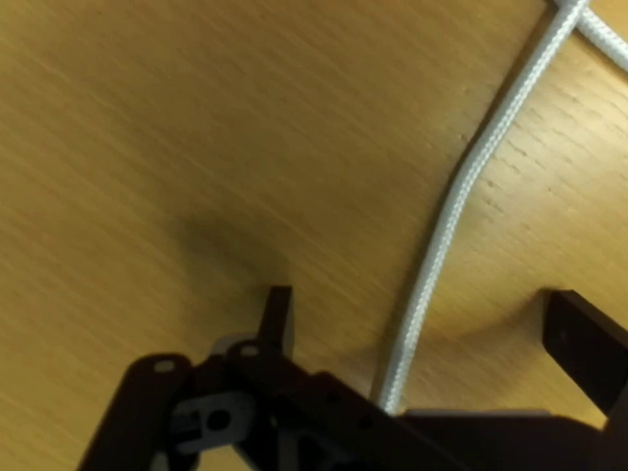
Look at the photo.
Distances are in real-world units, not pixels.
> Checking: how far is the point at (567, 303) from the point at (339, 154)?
86 millimeters.
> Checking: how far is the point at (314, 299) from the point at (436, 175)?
59 millimeters.
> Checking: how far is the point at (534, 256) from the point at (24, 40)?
185 millimeters.
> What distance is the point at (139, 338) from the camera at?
171 millimeters.
